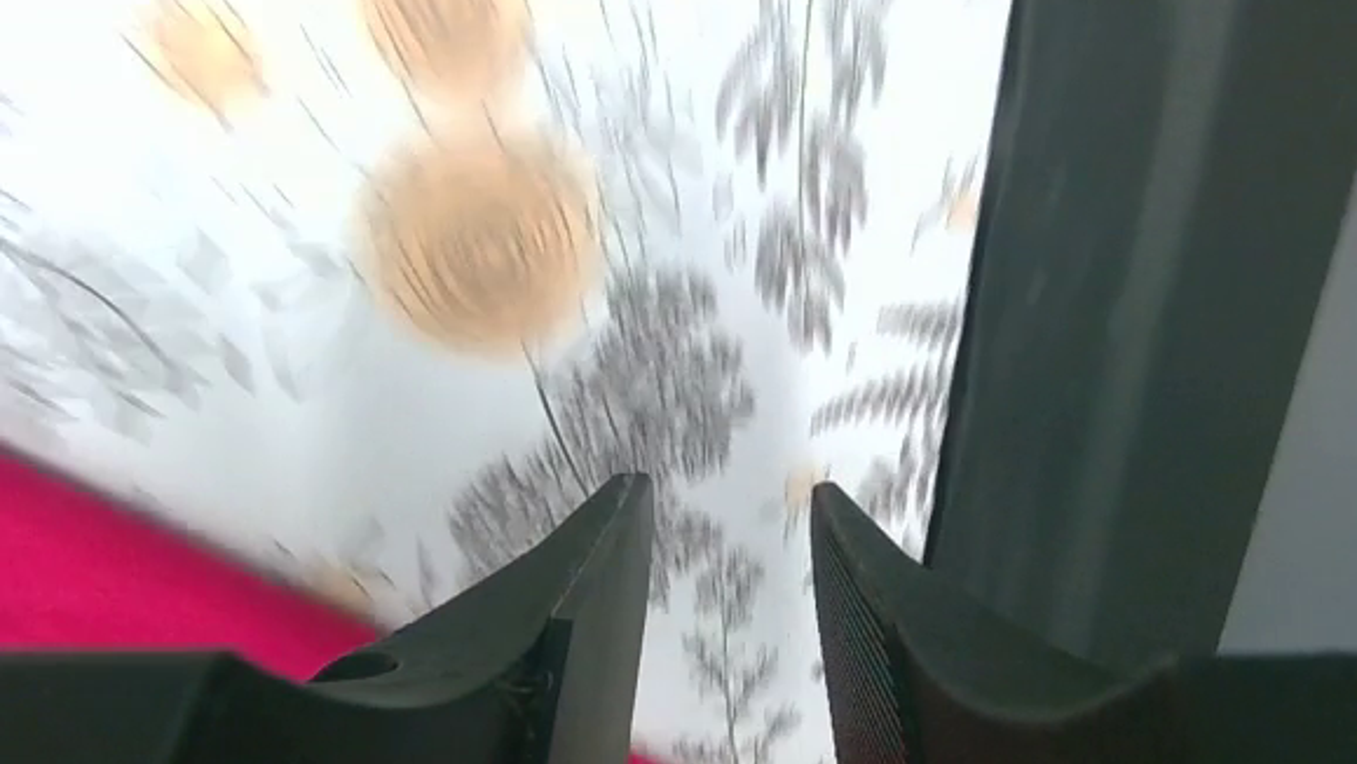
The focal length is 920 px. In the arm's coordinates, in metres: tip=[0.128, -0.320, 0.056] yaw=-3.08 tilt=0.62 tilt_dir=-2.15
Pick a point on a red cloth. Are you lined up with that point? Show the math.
Red cloth: pixel (97, 577)
Going straight down, the gripper lands at: (632, 390)
Offset right in the image ≈ -0.100 m
Offset up in the image ≈ -0.019 m
Image right, in the arm's axes = (cos(yaw), sin(yaw)) = (cos(-3.08), sin(-3.08)) = (-0.998, -0.062)
Image up, in the arm's axes = (-sin(yaw), cos(yaw)) = (0.062, -0.998)
Move = offset right × image right + offset up × image up = -0.100 × (-0.998, -0.062) + (-0.019) × (0.062, -0.998) = (0.099, 0.025) m
Goal = tip + move = (0.128, -0.320) + (0.099, 0.025) = (0.227, -0.295) m
Length of the move = √(0.099² + 0.025²) = 0.102 m
Lined up (within 0.02 m)? 0.102 ≥ 0.02, so no
